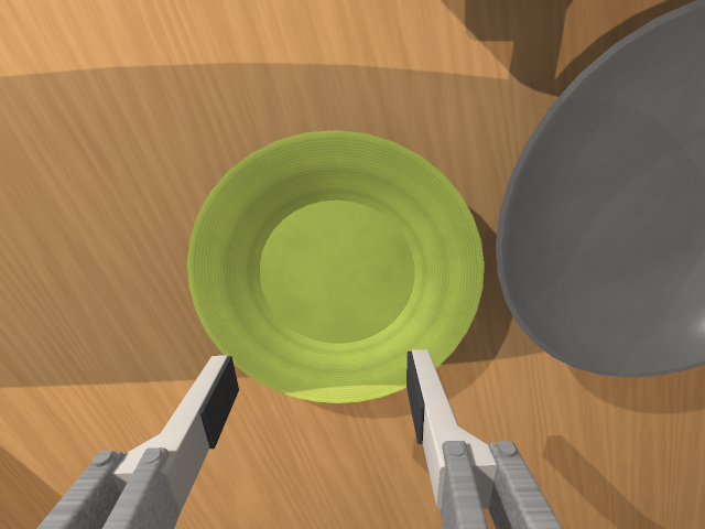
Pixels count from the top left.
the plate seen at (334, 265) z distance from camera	21.0 centimetres
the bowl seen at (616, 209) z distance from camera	19.9 centimetres
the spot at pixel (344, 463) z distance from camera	27.6 centimetres
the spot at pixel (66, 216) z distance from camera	20.2 centimetres
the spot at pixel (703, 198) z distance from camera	19.7 centimetres
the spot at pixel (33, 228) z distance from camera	20.4 centimetres
